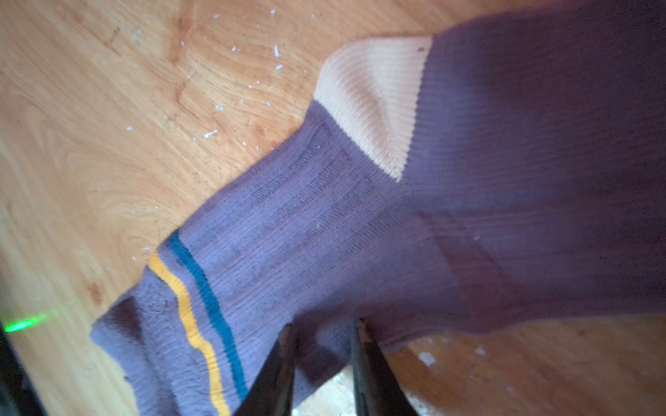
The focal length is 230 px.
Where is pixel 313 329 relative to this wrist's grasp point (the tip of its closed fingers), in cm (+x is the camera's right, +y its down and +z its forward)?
(-0.4, 0.0, 0.3)

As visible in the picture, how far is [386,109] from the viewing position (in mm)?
84

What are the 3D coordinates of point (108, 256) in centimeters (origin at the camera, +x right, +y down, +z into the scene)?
(-14.6, 3.5, 15.7)

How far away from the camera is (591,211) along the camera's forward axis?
0.227 feet

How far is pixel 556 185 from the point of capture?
2.81 inches

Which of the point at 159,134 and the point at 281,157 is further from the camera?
the point at 159,134

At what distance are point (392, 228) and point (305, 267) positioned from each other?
39mm

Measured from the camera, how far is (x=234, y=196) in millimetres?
113

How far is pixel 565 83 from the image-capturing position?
71mm

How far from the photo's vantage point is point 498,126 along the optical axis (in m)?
0.07

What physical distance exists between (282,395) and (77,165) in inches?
8.30

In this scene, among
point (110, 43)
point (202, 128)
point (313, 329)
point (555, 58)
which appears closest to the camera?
point (555, 58)

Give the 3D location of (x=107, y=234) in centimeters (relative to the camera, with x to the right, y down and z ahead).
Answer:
(-14.6, 2.1, 15.7)

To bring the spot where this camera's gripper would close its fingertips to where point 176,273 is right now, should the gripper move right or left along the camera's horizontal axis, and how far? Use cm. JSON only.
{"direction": "left", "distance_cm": 7.7}

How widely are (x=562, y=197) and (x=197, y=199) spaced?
0.509 ft

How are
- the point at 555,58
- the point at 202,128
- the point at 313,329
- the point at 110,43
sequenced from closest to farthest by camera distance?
the point at 555,58 → the point at 313,329 → the point at 202,128 → the point at 110,43

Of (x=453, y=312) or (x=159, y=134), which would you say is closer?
(x=453, y=312)

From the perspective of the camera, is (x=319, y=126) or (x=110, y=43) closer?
(x=319, y=126)

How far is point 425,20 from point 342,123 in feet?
0.16

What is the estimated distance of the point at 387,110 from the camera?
0.274 ft

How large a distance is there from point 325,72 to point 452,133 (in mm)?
51

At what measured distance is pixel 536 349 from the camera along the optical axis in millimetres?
78

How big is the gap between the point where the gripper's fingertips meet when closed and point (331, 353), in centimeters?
0.9

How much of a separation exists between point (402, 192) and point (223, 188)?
8.7 cm

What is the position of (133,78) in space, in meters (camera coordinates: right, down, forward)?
(-0.121, -0.072, 0.147)

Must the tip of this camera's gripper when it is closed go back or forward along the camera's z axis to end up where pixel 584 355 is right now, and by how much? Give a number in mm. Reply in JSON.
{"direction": "back", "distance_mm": 21}

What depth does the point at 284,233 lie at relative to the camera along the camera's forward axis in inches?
4.02
